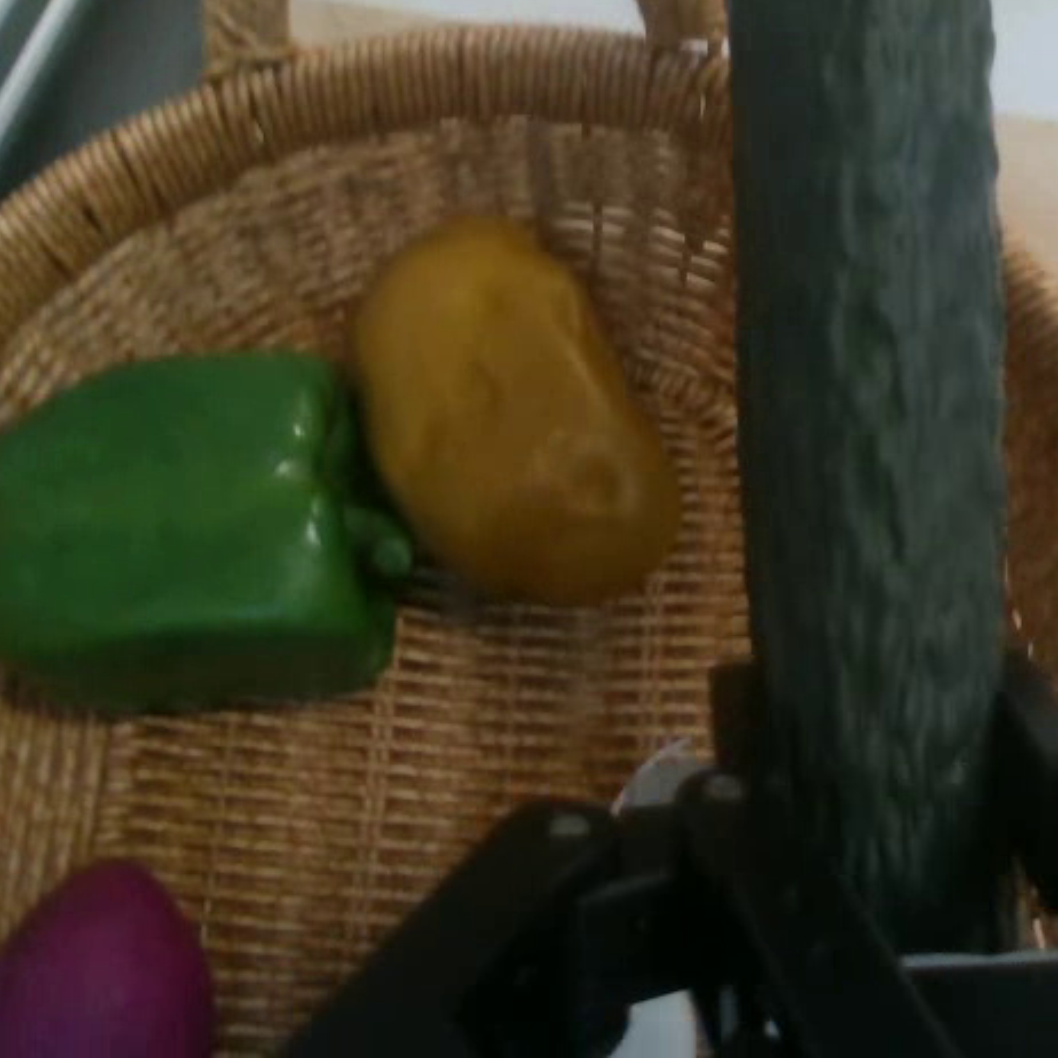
object length the yellow-brown potato: 8.5 cm
spatial distance the purple vegetable at [88, 969] to the green bell pepper at [179, 534]: 8.1 cm
the yellow-brown potato - width: 5.6 cm
